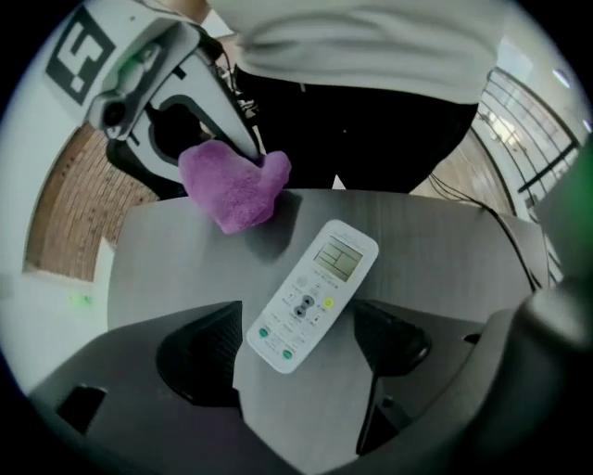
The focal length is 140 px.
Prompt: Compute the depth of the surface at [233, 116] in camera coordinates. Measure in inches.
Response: Approx. 2.9in.

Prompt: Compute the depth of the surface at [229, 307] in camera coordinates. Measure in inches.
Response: Approx. 2.6in.

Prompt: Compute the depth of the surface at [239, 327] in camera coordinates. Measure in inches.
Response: Approx. 2.9in.

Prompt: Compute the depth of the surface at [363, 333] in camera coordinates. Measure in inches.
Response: Approx. 2.7in.

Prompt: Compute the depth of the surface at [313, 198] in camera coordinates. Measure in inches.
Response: Approx. 5.8in.

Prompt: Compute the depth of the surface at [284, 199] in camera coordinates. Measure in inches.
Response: Approx. 6.1in.

